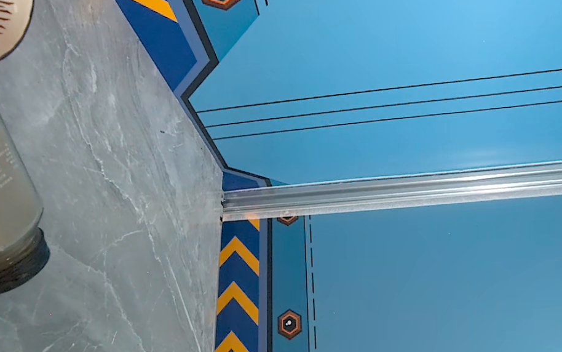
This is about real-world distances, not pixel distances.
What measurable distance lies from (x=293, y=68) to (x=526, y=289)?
0.536 m

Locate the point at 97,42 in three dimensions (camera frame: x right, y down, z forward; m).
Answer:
(-0.170, -0.117, 0.396)

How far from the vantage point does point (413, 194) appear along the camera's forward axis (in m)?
0.771

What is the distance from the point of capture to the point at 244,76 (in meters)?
0.540

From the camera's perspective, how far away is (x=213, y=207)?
2.288ft

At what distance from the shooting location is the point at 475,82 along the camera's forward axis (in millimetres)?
548

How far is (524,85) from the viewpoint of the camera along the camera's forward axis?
0.550 metres

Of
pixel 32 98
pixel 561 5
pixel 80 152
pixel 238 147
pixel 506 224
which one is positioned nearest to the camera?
pixel 32 98

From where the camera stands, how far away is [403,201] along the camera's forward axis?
0.778 meters

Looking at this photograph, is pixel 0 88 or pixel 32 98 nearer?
pixel 0 88

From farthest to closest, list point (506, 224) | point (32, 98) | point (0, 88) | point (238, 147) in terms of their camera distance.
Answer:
point (506, 224)
point (238, 147)
point (32, 98)
point (0, 88)

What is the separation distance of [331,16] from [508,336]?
1.851ft

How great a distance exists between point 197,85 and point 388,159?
0.360 meters

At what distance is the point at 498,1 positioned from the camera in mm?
433

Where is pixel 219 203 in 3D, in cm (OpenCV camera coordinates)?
(-10.6, 4.4, 72.8)

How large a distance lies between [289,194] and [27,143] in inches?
21.60

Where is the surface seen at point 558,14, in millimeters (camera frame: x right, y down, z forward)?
(315, -171, 447)

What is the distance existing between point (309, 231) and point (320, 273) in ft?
0.261

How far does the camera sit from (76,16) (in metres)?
0.367

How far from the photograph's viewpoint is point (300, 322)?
735 millimetres

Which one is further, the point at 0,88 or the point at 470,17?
the point at 470,17

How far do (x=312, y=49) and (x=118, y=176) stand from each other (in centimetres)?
25.7
